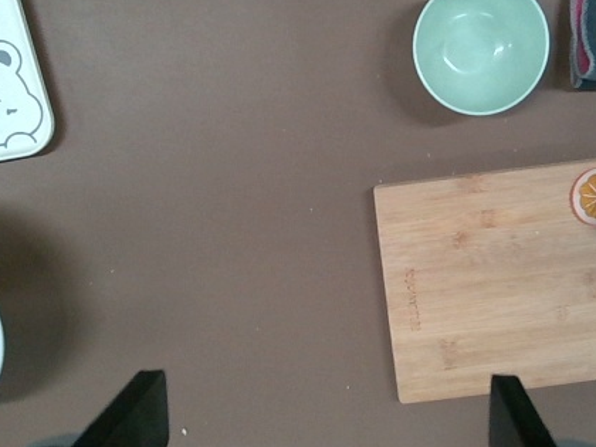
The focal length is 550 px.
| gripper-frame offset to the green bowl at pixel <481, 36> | 12 cm to the right, 16 cm up and 37 cm forward |
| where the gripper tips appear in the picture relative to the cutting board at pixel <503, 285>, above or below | below |
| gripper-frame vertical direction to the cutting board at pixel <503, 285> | down |
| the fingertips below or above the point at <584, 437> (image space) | above |
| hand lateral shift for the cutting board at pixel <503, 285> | 15 cm to the right |
